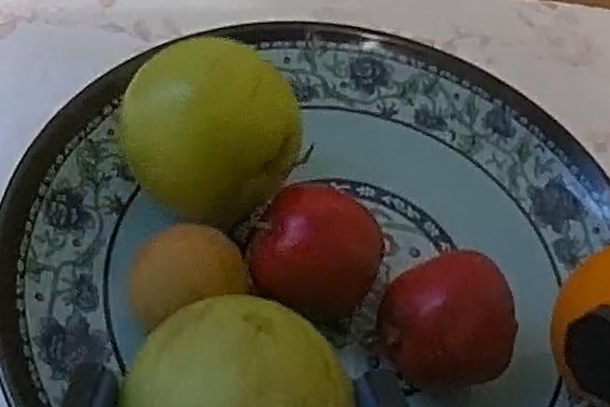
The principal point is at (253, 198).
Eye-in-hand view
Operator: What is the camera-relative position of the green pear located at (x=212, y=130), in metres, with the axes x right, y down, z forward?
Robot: -0.005, -0.018, 0.146
